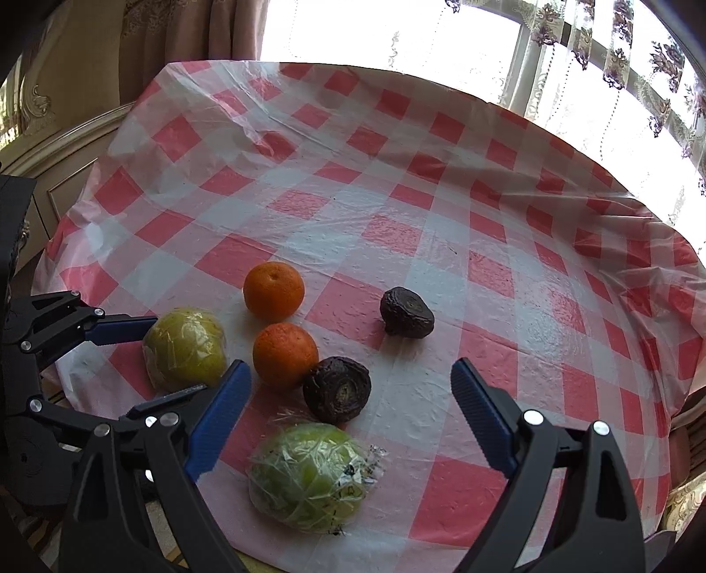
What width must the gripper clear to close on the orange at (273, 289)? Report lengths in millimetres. Just about 41 millimetres.
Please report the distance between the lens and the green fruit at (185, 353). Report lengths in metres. It's 0.129 metres away.
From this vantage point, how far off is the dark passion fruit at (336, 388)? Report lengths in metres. 0.132 metres, roughly.
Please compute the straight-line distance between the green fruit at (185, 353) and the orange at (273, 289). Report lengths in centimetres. About 6.8 centimetres, straight-line.
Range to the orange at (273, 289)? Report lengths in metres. Depth: 0.166 metres.
